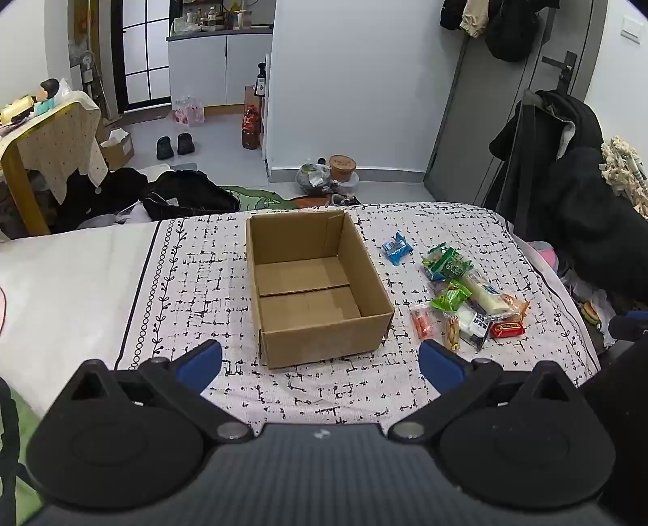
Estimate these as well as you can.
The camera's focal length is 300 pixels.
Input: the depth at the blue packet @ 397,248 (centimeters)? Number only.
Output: 52.7
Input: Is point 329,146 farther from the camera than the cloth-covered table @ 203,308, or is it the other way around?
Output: point 329,146
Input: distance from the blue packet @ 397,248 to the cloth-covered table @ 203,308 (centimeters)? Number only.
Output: 34.4
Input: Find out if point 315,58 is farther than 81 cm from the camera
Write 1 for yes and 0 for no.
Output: 1
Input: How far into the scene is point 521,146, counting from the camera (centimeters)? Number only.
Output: 57.2
